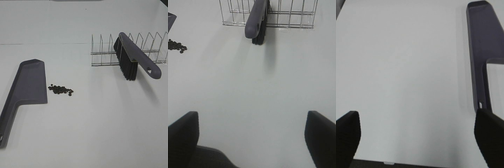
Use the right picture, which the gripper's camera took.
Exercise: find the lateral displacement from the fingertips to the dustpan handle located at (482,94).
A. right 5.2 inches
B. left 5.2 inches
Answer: A. right 5.2 inches
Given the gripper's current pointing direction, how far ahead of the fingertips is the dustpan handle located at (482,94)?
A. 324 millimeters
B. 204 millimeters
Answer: B. 204 millimeters
